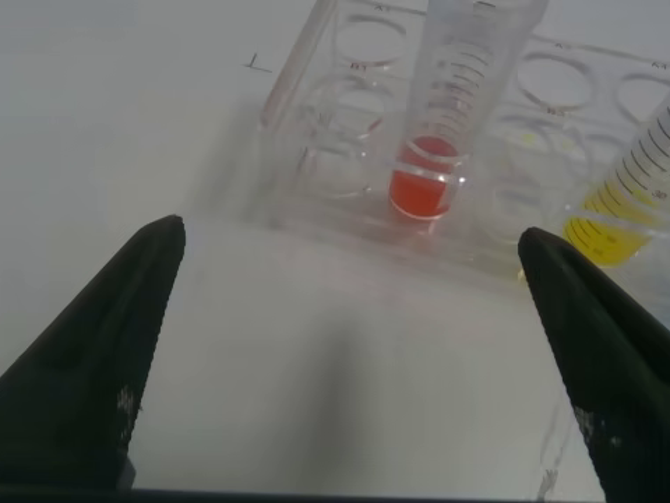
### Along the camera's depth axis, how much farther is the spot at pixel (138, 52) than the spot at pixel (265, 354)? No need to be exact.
Approximately 8 cm.

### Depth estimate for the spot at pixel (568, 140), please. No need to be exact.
It's about 25 cm away.

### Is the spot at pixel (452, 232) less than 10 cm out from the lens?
no

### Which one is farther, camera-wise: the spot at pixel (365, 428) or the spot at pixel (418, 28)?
The spot at pixel (418, 28) is more distant.

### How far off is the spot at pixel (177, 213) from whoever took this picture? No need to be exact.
Roughly 22 cm.

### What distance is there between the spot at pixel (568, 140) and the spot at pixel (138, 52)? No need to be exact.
~25 cm

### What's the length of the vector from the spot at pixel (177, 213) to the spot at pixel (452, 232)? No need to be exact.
They're about 13 cm apart.

